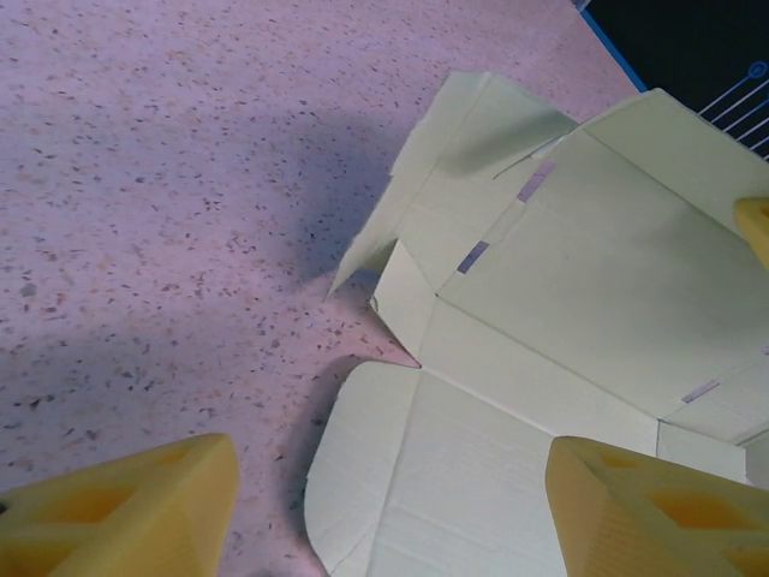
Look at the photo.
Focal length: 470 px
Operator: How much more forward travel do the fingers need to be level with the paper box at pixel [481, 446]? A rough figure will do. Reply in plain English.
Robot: About 0.09m along the axis.
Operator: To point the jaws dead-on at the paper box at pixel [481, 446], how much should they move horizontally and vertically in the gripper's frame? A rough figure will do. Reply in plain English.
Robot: The gripper should go 0.04m right and 0.09m down.
